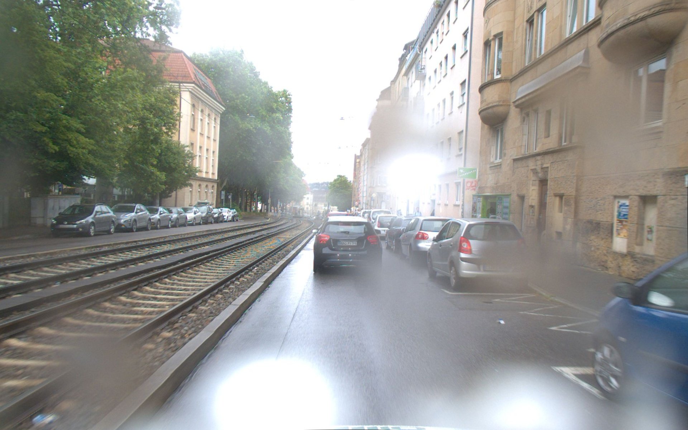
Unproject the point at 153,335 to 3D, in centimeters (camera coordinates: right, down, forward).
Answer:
(-235, 142, 693)

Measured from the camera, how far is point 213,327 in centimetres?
681

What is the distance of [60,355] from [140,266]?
30.1 feet

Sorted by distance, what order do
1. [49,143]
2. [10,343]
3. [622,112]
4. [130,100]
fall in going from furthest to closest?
[130,100], [49,143], [622,112], [10,343]

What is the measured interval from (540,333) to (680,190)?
19.7 ft

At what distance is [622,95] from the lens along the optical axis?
14.4m

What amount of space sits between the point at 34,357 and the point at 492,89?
2154 cm

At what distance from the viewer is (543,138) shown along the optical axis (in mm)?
19700

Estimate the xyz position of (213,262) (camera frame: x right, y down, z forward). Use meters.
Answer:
(-3.98, 1.41, 16.90)

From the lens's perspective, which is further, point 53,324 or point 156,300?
point 156,300

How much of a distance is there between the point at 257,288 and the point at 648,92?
32.8 ft

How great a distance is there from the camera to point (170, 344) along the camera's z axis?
6.63 metres

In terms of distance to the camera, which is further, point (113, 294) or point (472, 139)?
point (472, 139)

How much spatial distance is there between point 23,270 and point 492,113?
18615 mm

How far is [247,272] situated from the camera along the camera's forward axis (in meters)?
14.3

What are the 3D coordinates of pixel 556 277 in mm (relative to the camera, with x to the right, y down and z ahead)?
(4781, 1452, 13372)

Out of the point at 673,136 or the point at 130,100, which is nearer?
the point at 673,136

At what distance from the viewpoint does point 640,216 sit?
43.3 feet

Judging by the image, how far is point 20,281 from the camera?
11462 millimetres

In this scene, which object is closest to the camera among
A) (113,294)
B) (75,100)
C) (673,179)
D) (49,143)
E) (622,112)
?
(113,294)

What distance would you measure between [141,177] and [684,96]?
38.4 m

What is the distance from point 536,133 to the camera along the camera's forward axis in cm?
2102

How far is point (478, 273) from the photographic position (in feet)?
38.7
